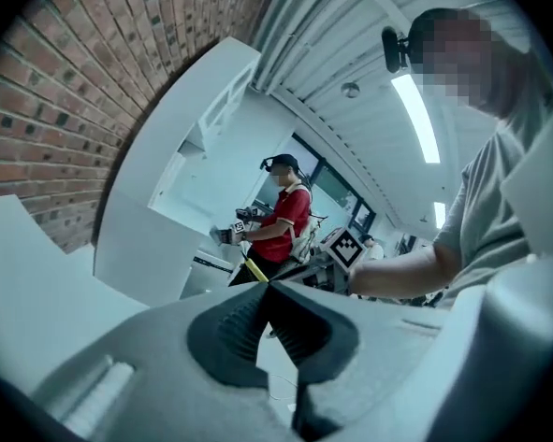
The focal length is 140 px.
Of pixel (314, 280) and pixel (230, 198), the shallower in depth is pixel (314, 280).
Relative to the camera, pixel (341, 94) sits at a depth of 1.4 meters.
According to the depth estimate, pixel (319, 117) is 2.0 meters from the camera.
